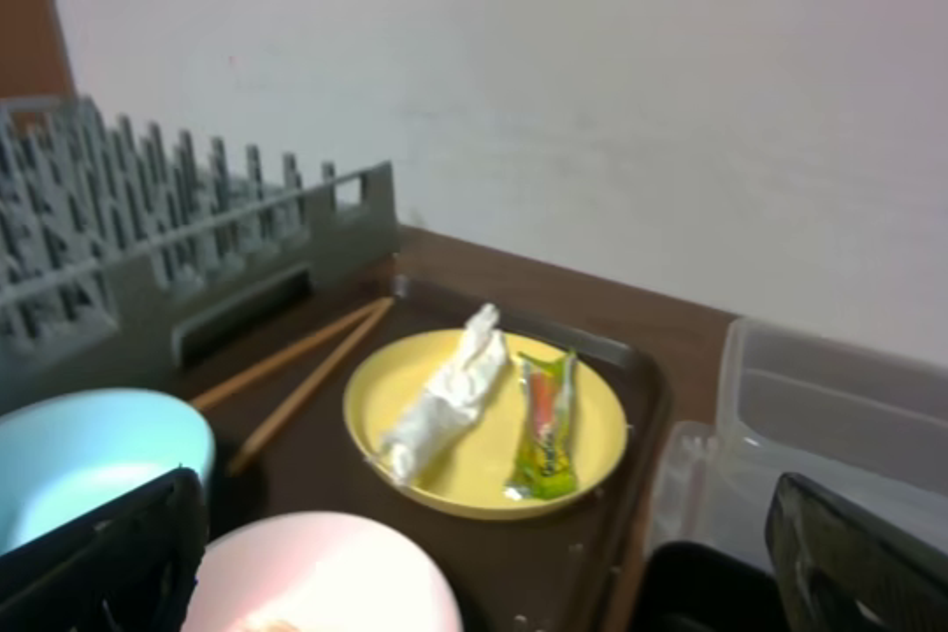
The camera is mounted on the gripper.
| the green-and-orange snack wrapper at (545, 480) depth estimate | 33.5 cm. |
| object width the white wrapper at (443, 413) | 4.6 cm. |
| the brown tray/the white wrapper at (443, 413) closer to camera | The brown tray. |
